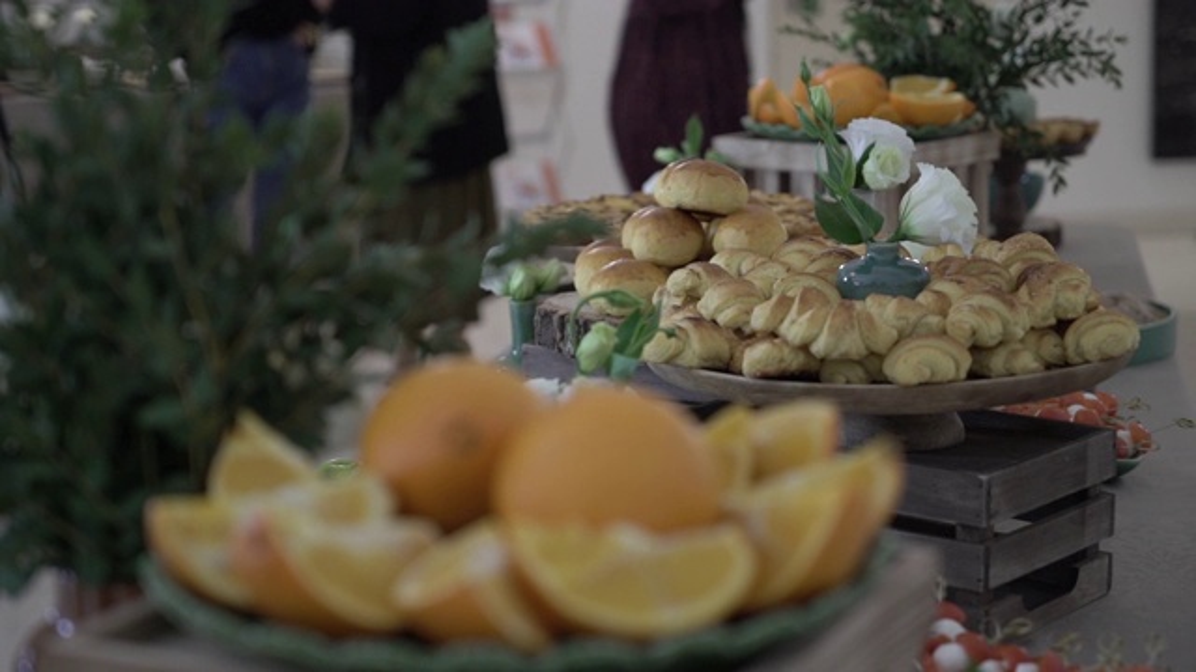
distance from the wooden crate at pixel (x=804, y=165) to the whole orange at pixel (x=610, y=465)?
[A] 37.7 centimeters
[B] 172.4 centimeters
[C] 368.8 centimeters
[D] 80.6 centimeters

B

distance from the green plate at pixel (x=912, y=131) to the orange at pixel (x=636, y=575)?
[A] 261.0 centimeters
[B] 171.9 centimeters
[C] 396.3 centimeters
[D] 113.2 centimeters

B

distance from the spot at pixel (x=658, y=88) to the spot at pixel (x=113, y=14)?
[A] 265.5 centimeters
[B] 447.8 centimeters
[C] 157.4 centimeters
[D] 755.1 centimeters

A

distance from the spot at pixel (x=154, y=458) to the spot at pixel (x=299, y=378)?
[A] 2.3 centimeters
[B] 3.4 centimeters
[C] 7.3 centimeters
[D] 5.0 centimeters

C

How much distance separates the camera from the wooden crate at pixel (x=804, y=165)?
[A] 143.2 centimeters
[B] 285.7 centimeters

B

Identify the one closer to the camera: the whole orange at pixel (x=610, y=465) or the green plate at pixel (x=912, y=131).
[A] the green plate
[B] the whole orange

B

